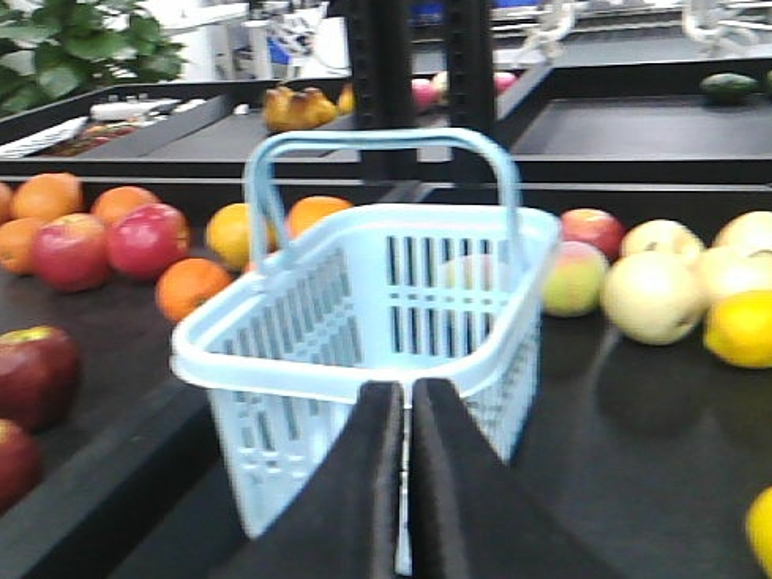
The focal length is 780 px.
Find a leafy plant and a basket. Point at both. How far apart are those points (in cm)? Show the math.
Leafy plant: at (59, 22), depth ≈ 282.0 cm
Basket: at (392, 291), depth ≈ 67.4 cm
Gap across the image ≈ 147.5 cm
Depth gap = 282.0 - 67.4 = 214.6 cm
Total distance = √(gap across the image² + depth gap²) = √(147.5² + 214.6²) = 260.4 cm
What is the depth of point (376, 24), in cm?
99.5
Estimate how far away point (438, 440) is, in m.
0.095
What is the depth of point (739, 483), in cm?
51.9
